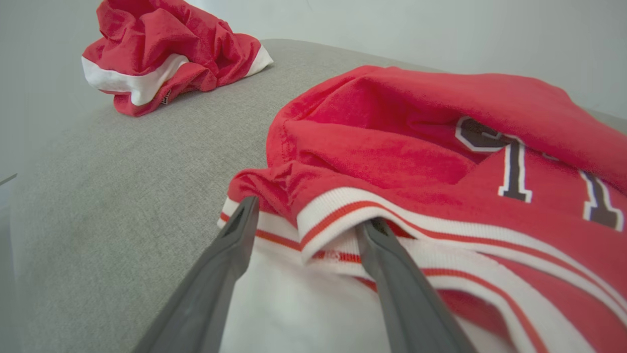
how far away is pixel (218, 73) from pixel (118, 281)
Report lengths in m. about 0.258 metres
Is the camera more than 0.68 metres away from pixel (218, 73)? no
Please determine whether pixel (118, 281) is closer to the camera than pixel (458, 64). yes
